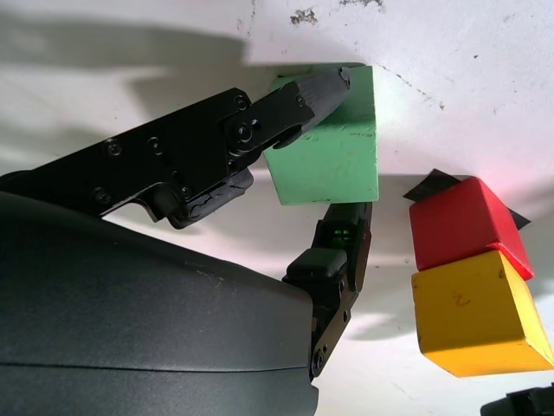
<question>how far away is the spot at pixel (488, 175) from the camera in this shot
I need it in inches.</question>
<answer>8.1 inches.</answer>
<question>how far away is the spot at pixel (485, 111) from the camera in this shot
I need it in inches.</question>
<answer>6.8 inches.</answer>
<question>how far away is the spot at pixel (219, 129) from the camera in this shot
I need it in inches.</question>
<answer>3.6 inches.</answer>
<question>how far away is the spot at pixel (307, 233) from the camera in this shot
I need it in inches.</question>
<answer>10.7 inches.</answer>
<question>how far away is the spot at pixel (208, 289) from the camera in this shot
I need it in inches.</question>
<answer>2.8 inches.</answer>
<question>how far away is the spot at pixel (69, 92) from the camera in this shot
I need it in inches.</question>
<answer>8.0 inches.</answer>
